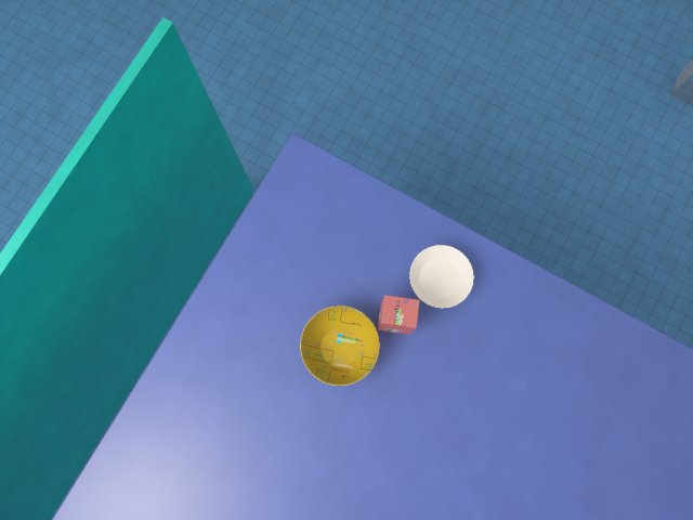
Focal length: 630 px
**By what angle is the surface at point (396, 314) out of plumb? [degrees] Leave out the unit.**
90

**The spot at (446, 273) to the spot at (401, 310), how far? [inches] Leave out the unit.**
7

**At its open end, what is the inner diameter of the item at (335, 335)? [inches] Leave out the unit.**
5

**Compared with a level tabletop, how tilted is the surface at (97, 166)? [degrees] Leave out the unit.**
90

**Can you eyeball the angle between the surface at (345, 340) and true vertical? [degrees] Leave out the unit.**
90

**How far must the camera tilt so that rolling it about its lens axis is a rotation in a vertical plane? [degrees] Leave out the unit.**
79

